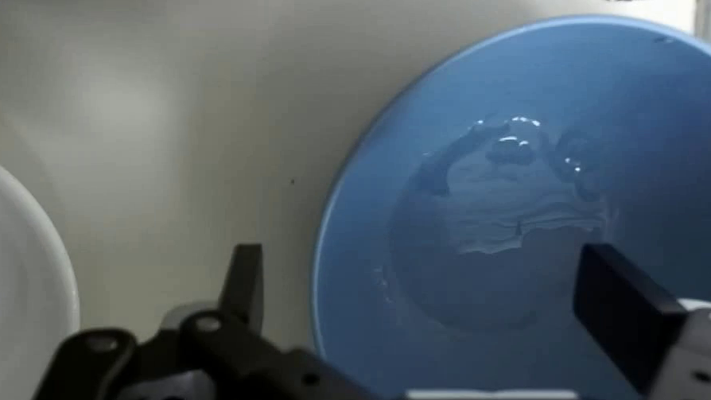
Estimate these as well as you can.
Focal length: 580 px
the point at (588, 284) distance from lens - 15.9 centimetres
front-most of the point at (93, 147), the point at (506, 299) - the point at (93, 147)
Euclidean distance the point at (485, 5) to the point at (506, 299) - 12.3 centimetres
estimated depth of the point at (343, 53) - 22.8 centimetres
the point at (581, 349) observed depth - 25.7 centimetres
